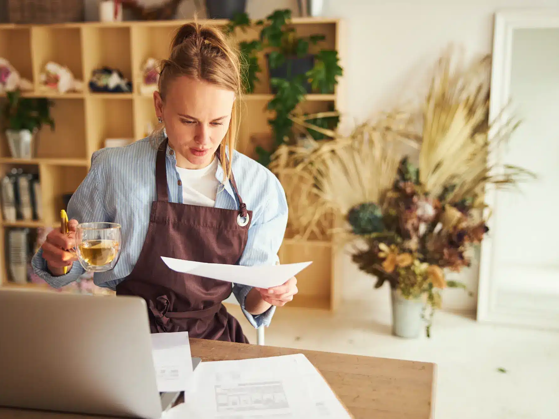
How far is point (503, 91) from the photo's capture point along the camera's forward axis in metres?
3.26

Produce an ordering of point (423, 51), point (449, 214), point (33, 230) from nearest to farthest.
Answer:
1. point (449, 214)
2. point (423, 51)
3. point (33, 230)

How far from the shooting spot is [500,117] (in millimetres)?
3241

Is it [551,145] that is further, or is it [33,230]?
[33,230]

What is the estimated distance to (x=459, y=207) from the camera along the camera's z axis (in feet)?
9.63

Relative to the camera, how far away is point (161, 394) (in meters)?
0.98

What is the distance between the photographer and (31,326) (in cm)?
85

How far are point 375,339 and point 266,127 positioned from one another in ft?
4.98

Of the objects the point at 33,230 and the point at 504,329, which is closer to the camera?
the point at 504,329

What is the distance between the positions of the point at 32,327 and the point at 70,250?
391 millimetres

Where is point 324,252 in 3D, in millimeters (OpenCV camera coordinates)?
(307, 291, 3778)

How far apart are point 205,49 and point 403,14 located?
2.32 metres

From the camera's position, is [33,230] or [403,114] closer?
[403,114]

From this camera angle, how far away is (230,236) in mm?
1479

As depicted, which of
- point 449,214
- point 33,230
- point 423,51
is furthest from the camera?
point 33,230

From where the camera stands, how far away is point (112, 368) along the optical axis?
0.87 meters

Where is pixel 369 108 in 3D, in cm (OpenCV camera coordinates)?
(57, -63, 350)

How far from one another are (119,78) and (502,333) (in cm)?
287

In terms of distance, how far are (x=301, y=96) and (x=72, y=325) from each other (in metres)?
2.59

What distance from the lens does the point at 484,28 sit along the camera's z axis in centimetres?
326

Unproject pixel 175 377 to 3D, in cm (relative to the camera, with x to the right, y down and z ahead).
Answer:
(-19, 31, 103)

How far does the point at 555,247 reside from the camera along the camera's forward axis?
3.38 metres

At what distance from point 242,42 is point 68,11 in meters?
1.22
